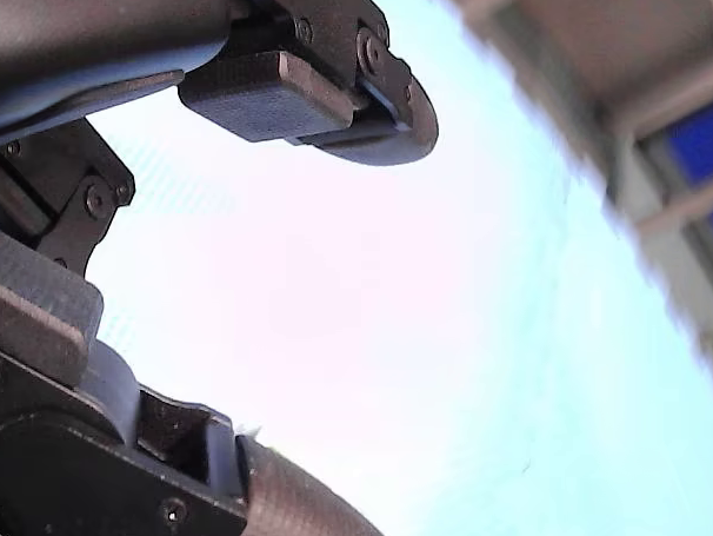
### Ranking pixel 497,424 and pixel 698,156 by distance from the camera, which comes out farther?
Pixel 698,156, I'd say.

### Let me know the depth of pixel 367,245. Measure in mm.
340 mm or so.

### Measured from the camera, is pixel 645,131 farther than pixel 533,233?
Yes

### Quick one: depth of pixel 197,299 (mm)?
Approximately 266 mm.

